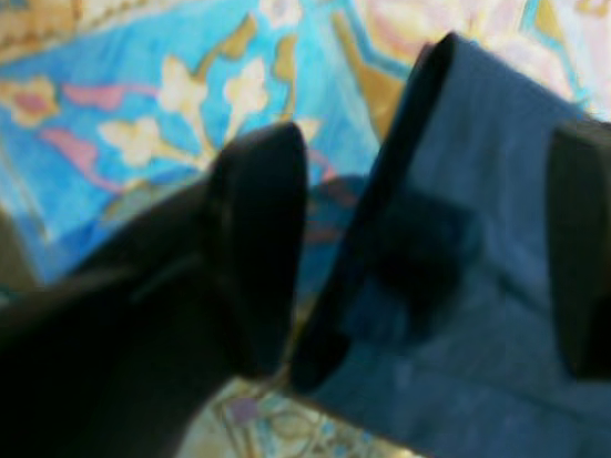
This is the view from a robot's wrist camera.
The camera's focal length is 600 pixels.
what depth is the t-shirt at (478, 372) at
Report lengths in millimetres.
179mm
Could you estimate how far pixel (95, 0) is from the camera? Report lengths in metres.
0.173m
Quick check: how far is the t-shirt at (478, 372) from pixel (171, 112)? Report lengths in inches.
4.6in
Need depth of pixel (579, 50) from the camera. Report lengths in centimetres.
19.8cm
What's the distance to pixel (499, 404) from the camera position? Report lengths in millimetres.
181mm
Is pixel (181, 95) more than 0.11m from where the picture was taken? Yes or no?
yes
